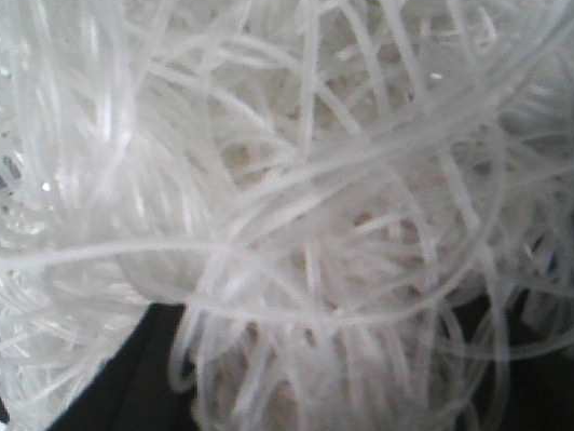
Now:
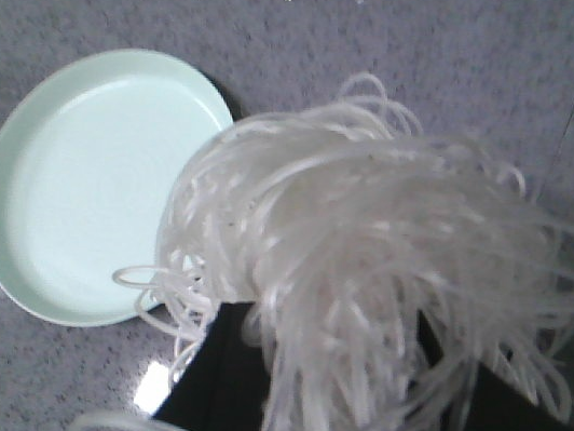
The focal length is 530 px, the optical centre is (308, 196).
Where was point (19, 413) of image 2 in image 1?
out of view
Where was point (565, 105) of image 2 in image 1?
out of view
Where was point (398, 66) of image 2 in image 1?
out of view
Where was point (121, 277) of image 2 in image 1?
out of view
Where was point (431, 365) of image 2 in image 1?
on the gripper
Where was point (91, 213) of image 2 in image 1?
out of view
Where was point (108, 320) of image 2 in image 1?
out of view
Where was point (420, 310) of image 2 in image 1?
on the gripper
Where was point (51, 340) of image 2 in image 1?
out of view
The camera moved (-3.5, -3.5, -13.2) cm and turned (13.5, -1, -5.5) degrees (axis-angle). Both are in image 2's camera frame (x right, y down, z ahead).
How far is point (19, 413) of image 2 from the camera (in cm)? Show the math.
In image 1: out of view, so can't triangulate
Depth ≈ 33.1 cm
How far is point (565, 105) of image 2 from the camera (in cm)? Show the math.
In image 1: out of view, so can't triangulate
Depth ≈ 32.7 cm
